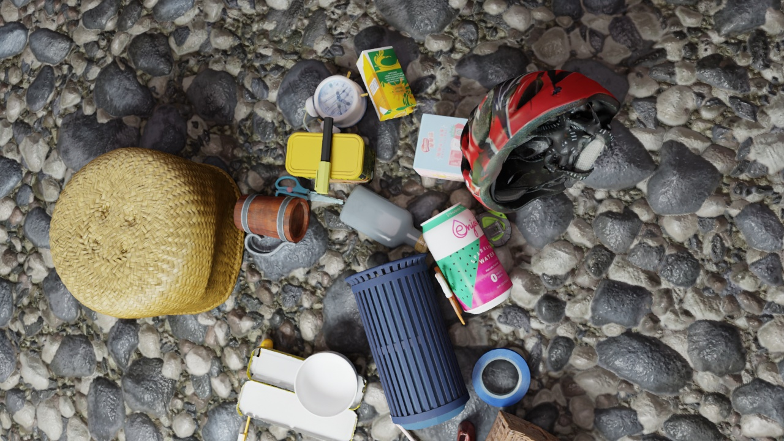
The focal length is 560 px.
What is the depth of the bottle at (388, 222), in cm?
96.1
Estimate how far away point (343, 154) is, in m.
0.927
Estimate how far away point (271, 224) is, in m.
0.960
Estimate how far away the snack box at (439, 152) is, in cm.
93.1
